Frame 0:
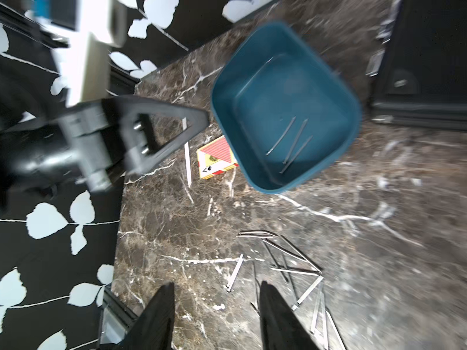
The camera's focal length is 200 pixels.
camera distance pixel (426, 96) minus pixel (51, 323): -329 mm
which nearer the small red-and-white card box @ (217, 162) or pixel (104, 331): The small red-and-white card box @ (217, 162)
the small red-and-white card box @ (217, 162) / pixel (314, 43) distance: 253 mm
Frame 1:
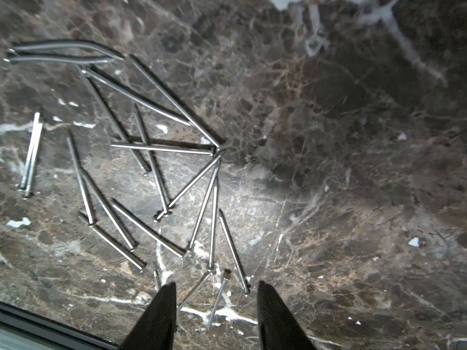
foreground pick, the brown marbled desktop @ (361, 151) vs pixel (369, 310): The brown marbled desktop @ (361, 151)
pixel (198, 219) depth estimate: 146 mm
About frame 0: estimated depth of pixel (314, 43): 345 mm
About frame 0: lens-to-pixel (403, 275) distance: 249 mm
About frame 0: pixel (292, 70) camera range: 356 mm
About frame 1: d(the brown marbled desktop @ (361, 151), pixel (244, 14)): 95 mm
